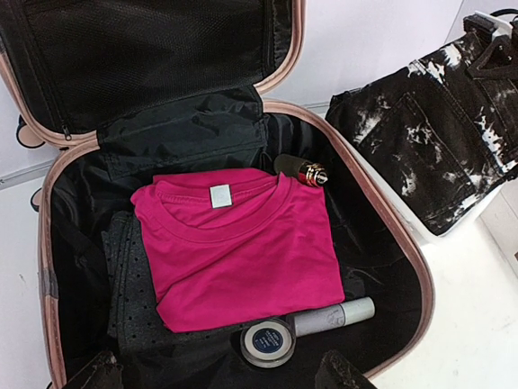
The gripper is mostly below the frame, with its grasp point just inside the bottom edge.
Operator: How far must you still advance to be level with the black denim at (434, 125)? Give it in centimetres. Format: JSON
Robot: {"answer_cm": 25.2}
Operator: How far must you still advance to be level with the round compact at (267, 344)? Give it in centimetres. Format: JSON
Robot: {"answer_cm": 16.8}
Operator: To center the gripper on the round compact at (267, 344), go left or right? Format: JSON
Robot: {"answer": "right"}
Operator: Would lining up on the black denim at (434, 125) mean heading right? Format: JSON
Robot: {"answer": true}
